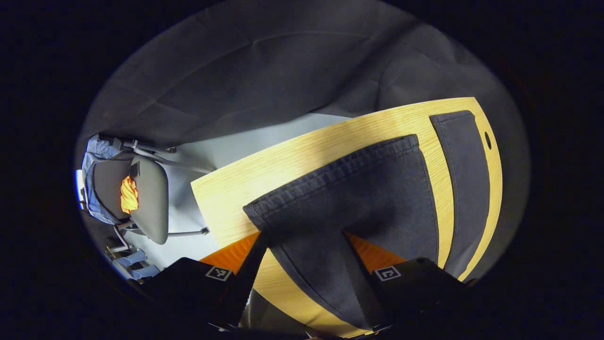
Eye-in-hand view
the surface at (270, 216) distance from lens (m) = 0.144
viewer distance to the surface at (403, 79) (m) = 0.431
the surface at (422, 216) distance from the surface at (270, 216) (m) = 0.189
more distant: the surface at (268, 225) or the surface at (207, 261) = surface at (268, 225)
